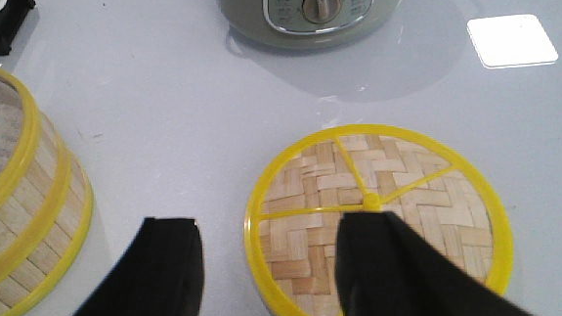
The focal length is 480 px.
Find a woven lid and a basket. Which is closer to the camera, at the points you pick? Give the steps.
Woven lid: pixel (351, 168), depth ≈ 43.5 cm
Basket: pixel (19, 232), depth ≈ 37.7 cm
Comparison: 37.7 < 43.5
Answer: basket
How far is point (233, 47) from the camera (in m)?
0.614
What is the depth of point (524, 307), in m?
0.373
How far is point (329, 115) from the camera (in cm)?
52.2
